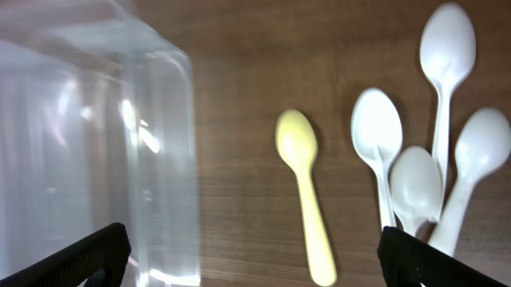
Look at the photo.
The white spoon at <483, 146> lies roughly 8.0 in from the fingertips.
Looking down the gripper's axis, the fingertips are behind the yellow spoon at <297, 146> by 5.2 in.
The left-right offset of the yellow spoon at <297, 146> with respect to the end effector is 1.5 in to the right.
